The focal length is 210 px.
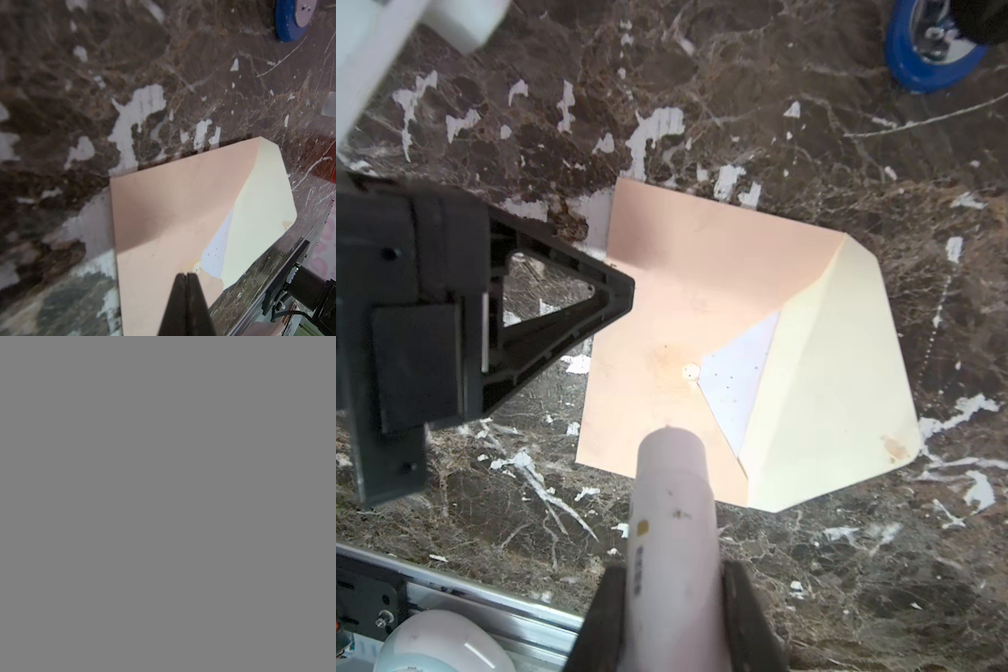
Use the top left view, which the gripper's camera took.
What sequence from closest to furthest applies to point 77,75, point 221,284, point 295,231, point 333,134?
point 77,75 < point 221,284 < point 333,134 < point 295,231

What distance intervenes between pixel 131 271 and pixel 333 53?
253 millimetres

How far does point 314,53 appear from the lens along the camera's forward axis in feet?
0.54

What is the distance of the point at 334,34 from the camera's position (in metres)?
0.18

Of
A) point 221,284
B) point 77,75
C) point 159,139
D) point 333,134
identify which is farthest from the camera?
point 333,134

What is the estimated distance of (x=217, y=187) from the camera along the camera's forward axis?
0.438ft

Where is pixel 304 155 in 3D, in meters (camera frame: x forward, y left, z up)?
(0.245, -0.171, 0.014)

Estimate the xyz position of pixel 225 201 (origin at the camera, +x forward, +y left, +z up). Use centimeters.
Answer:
(14.5, -4.1, -2.3)

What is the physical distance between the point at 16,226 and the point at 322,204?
0.58 meters

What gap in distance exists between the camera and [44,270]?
83 mm

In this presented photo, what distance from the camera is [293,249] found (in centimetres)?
42.4

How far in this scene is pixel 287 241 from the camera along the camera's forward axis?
0.35 metres

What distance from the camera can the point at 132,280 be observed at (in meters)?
0.12

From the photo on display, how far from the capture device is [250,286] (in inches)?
11.33

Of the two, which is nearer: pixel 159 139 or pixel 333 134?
pixel 159 139

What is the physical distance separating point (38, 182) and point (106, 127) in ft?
0.09

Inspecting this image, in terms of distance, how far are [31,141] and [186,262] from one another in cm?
11.6

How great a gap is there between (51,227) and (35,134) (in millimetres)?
32

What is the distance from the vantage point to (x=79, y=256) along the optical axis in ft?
0.30

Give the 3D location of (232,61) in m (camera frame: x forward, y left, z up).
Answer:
(0.106, -0.034, 0.053)

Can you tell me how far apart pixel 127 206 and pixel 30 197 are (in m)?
0.04

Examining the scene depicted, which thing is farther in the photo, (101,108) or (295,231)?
(295,231)

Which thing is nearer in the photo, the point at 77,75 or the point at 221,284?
the point at 77,75
